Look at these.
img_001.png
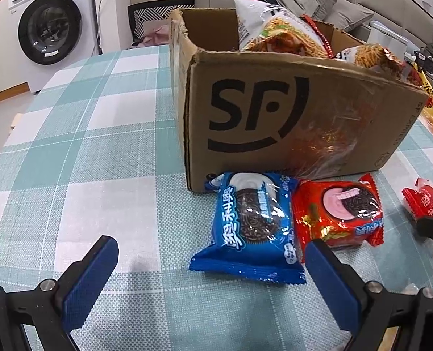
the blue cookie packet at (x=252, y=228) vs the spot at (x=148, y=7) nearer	blue cookie packet at (x=252, y=228)
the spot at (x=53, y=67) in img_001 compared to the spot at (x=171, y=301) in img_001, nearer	spot at (x=171, y=301) in img_001
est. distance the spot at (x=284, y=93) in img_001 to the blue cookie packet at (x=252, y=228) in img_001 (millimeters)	88
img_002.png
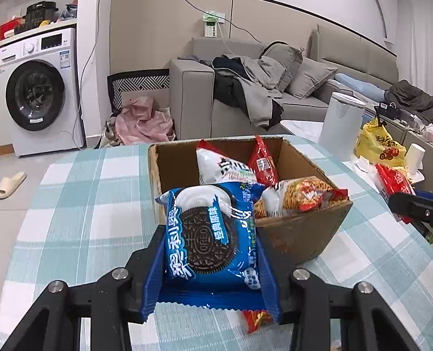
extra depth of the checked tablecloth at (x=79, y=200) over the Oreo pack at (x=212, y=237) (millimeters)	274
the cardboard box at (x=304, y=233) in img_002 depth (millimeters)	247
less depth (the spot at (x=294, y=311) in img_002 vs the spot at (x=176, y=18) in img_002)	spot at (x=294, y=311) in img_002
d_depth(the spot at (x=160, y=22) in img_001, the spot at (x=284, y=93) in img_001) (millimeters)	1557
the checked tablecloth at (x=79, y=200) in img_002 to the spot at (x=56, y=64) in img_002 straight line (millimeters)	1492
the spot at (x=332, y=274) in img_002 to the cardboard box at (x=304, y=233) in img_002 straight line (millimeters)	125
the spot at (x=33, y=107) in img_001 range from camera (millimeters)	284
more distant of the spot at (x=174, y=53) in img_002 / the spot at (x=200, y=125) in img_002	spot at (x=174, y=53) in img_002
